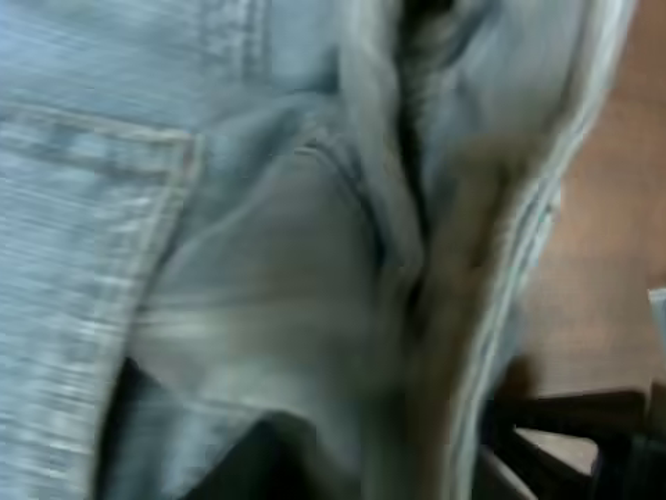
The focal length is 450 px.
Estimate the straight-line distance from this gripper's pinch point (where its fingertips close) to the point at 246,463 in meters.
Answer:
0.036

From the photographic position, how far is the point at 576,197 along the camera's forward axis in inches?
10.09

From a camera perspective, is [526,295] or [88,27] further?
[526,295]

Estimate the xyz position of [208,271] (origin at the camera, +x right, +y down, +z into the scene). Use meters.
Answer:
(-0.047, 0.008, 0.174)

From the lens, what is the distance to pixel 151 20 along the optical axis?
17.6 centimetres

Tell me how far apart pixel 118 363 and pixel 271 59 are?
0.429ft

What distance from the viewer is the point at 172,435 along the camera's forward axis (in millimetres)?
172

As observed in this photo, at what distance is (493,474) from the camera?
0.059m

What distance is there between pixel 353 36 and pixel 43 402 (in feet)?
0.585

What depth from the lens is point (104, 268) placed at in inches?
6.59

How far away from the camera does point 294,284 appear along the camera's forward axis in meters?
0.173

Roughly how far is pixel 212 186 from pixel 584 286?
22.1cm

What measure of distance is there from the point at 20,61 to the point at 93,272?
0.249 ft

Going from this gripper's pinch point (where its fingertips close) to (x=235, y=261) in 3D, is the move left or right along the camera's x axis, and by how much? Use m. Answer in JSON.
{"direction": "left", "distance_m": 0.042}

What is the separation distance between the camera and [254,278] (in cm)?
17.4

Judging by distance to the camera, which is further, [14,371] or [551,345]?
[551,345]

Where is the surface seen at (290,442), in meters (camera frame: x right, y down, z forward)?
(-0.007, 0.034, 0.079)

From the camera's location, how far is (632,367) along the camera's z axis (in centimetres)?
28.1

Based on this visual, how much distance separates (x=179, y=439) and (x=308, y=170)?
0.115 meters

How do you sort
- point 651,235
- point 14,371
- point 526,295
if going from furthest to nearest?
point 651,235, point 526,295, point 14,371

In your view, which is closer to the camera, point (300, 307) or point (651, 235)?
point (300, 307)

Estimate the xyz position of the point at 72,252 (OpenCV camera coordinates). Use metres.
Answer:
(-0.093, 0.001, 0.166)

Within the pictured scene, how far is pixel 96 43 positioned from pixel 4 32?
28mm

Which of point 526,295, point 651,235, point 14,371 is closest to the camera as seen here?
point 14,371

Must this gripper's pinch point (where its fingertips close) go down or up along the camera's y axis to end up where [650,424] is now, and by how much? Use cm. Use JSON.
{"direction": "down", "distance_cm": 3.5}

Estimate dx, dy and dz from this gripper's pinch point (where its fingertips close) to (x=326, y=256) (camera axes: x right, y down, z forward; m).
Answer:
(-0.007, -0.031, 0.082)

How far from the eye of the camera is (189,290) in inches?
6.77
